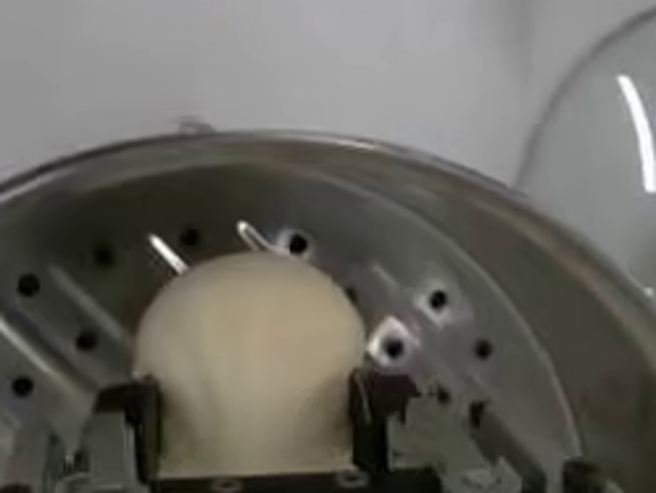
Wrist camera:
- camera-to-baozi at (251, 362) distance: 22 cm
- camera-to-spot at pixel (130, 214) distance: 26 cm
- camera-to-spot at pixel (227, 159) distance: 20 cm
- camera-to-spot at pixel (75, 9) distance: 38 cm
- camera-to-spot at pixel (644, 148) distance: 49 cm
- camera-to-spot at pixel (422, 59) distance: 45 cm
